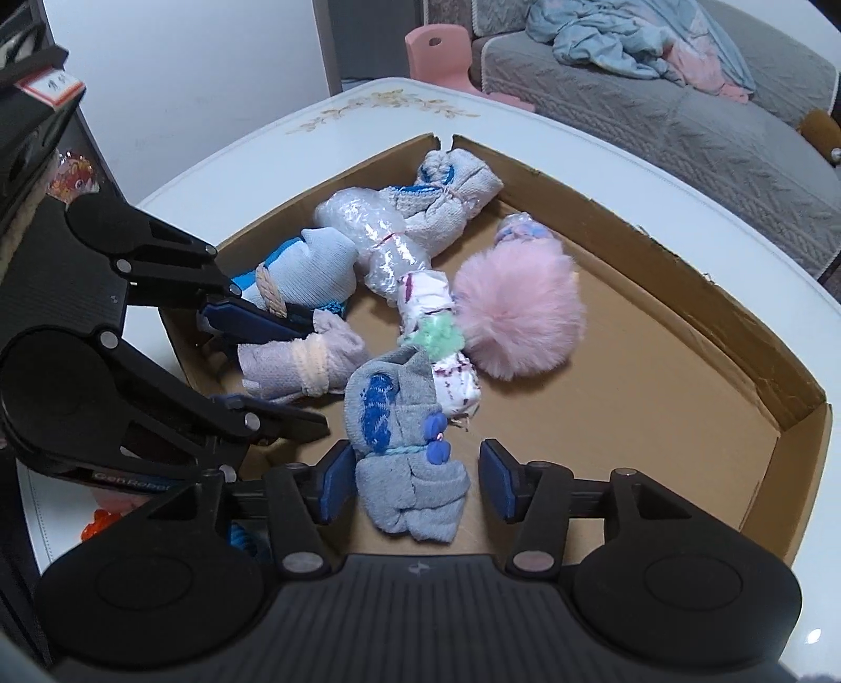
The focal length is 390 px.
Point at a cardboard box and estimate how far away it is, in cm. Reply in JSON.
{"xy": [678, 387], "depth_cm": 18.3}
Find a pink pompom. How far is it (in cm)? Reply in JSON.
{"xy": [518, 304], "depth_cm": 16.5}
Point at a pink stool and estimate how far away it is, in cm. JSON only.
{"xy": [439, 48], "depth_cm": 82.8}
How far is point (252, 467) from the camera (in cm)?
17.2
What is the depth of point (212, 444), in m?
0.120
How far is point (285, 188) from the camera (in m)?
0.322
